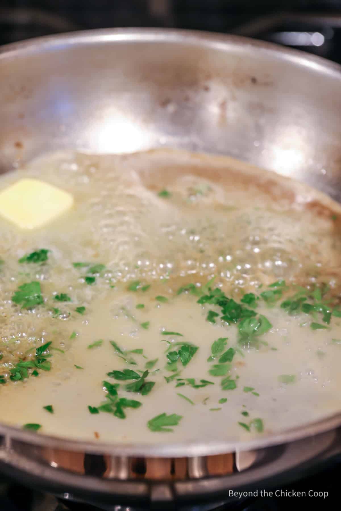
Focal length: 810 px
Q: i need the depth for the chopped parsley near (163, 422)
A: ~43.3 centimetres
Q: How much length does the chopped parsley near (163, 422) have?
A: ~1.9 centimetres
